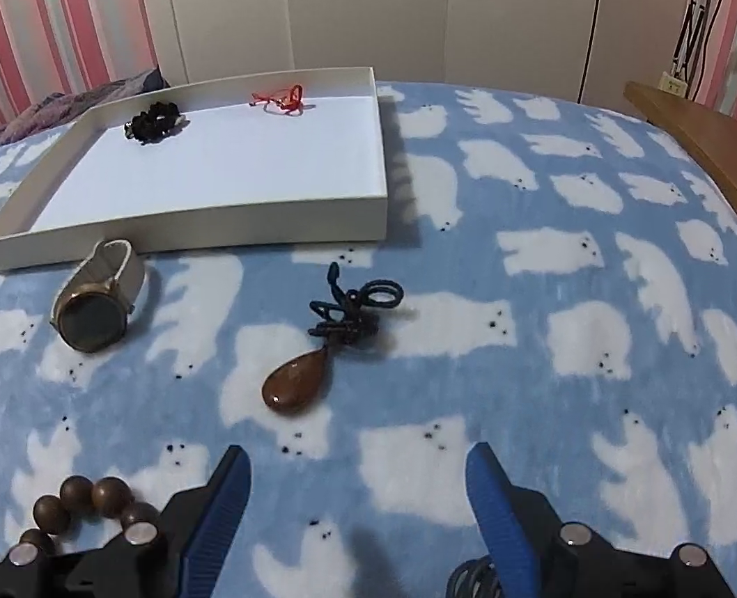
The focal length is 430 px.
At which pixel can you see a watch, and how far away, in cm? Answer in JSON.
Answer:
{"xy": [97, 305], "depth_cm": 19.8}

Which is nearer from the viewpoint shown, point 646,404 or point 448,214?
point 646,404

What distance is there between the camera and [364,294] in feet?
0.695

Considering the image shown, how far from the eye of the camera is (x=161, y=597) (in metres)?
0.055

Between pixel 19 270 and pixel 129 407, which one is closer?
pixel 129 407

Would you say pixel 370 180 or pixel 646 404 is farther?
pixel 370 180

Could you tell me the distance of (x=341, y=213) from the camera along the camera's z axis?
0.243 meters

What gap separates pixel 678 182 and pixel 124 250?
46.9 cm

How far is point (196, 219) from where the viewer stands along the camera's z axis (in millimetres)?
239

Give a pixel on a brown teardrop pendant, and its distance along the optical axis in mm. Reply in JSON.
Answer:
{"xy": [296, 385], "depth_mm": 188}

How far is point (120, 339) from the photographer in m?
0.214

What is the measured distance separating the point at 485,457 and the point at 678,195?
1.162ft

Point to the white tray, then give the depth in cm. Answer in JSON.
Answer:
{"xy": [188, 235], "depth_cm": 24.7}

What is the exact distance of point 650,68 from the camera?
0.901m

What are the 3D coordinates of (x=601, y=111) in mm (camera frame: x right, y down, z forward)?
(273, -226, 417)

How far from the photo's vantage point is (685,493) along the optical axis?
0.497ft

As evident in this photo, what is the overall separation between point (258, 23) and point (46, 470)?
1.116 m

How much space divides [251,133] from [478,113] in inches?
8.51

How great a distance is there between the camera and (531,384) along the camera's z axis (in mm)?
196

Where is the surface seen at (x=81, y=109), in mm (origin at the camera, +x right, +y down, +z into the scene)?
(-925, -647, 1074)
